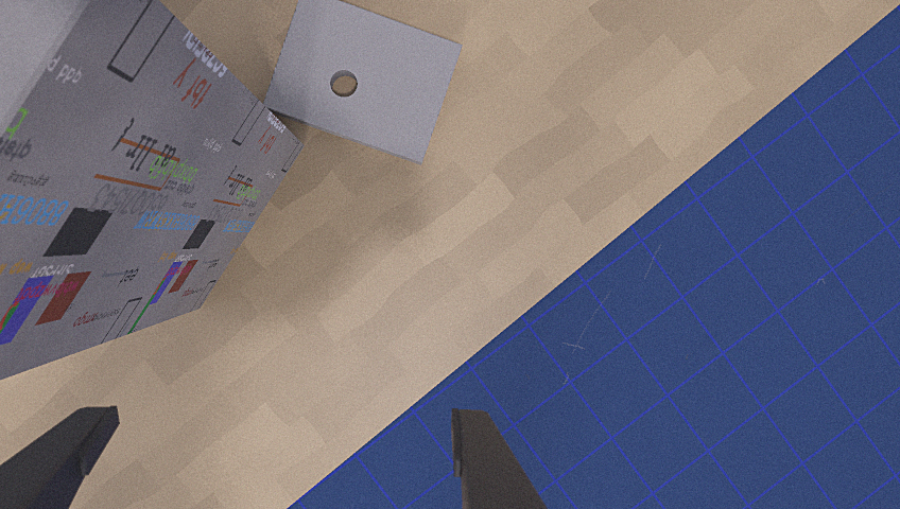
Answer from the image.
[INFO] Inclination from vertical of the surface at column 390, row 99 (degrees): 90°
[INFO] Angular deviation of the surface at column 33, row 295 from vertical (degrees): 0°
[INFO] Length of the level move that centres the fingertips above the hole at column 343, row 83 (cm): 10 centimetres
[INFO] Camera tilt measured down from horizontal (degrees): 86°
